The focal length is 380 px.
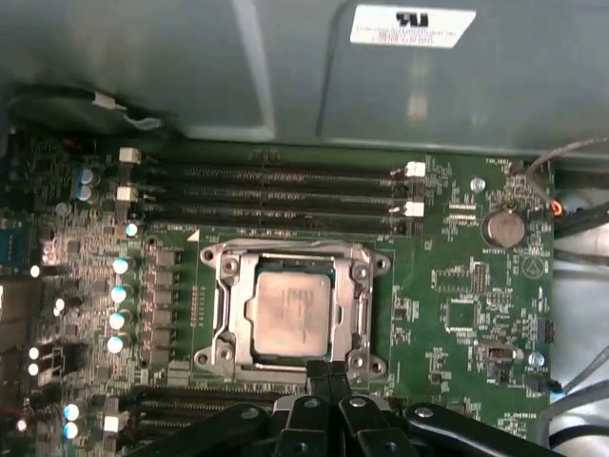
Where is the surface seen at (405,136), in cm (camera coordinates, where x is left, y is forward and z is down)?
(-5.3, 19.3, -4.9)

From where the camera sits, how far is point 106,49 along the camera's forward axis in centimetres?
12.7

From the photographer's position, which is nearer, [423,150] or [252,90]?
[252,90]

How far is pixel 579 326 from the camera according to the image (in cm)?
22.1

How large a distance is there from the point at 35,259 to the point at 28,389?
0.069 meters

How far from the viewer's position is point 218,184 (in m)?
0.207

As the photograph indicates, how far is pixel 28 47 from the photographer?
0.126m

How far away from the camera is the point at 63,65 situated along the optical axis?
0.450 feet

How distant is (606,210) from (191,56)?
9.33 inches

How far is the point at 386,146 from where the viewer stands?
0.204m

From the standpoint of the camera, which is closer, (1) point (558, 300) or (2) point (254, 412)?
(2) point (254, 412)

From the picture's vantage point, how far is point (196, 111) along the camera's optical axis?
18.2 cm

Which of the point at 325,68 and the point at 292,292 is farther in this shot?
the point at 292,292

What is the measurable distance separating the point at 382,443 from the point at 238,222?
141mm

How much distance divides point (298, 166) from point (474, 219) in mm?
102

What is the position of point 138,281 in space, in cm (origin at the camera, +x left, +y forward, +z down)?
(8.9, 20.4, 2.6)

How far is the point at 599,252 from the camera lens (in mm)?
226

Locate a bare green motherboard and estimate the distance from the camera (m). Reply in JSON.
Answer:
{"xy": [457, 315], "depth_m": 0.206}
